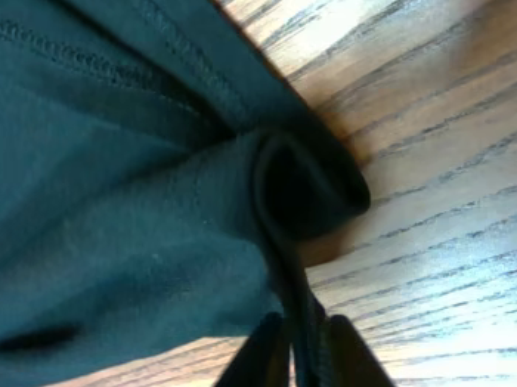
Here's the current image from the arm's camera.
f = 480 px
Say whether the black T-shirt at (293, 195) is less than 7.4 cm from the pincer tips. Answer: Yep.
